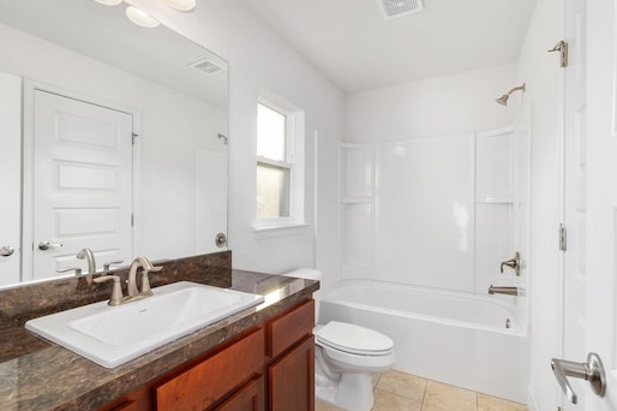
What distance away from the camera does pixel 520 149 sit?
2.28 meters

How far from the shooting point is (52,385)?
578mm

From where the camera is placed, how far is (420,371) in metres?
2.27

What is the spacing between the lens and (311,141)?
263cm

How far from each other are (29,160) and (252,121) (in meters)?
1.16

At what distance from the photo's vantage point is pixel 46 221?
0.99 metres

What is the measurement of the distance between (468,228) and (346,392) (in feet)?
5.89

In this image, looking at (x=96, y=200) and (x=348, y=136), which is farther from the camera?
(x=348, y=136)

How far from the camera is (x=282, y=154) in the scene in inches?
99.1

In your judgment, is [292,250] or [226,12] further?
[292,250]

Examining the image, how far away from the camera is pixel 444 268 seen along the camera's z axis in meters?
2.94

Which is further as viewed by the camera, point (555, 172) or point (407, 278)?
point (407, 278)

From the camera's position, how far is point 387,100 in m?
3.22

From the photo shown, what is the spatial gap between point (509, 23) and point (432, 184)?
135 cm

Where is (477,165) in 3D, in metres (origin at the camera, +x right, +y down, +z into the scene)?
(1.49, -0.36, 2.80)

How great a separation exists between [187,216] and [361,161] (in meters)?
2.22

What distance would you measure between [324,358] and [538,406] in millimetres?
1175

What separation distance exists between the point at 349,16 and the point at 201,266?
5.90 ft

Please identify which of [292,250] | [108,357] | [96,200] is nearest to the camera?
[108,357]

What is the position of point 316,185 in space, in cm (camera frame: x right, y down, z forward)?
(6, -17, 268)

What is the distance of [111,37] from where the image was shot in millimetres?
1197

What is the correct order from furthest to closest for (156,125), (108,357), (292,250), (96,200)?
(292,250), (156,125), (96,200), (108,357)

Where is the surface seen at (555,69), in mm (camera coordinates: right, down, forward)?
(1117, -619, 1454)
